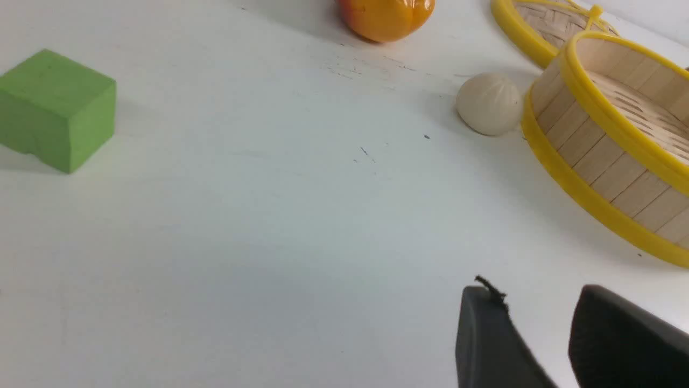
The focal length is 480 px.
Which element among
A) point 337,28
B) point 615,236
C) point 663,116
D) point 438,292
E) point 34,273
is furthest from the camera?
point 663,116

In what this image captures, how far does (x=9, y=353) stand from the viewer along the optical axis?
0.164m

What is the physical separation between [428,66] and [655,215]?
0.209 metres

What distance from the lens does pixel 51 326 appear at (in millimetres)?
174

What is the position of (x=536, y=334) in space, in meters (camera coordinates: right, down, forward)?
(0.102, 0.072, 0.262)

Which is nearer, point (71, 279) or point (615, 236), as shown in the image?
point (71, 279)

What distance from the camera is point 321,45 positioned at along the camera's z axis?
0.374m

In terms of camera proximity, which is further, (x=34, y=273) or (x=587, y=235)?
(x=587, y=235)

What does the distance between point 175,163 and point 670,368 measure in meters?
0.220

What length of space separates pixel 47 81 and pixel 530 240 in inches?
10.97

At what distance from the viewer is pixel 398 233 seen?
27.4 cm

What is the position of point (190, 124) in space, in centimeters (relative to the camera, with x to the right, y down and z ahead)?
(-8.6, -4.1, 26.7)

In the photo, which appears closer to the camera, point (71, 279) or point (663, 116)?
point (71, 279)

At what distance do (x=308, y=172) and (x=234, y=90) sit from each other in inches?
2.90

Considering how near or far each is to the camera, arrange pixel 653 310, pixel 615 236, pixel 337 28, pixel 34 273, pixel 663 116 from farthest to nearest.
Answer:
1. pixel 663 116
2. pixel 337 28
3. pixel 615 236
4. pixel 653 310
5. pixel 34 273

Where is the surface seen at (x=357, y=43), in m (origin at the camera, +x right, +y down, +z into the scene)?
(0.009, -0.129, 0.400)

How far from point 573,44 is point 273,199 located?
0.295 metres

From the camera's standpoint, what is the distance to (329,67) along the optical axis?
360 millimetres

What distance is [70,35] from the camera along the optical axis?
0.276m

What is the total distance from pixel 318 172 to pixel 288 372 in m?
0.121

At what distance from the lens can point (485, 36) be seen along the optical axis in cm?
52.1

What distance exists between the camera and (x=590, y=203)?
14.31 inches

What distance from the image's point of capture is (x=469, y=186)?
0.329 metres
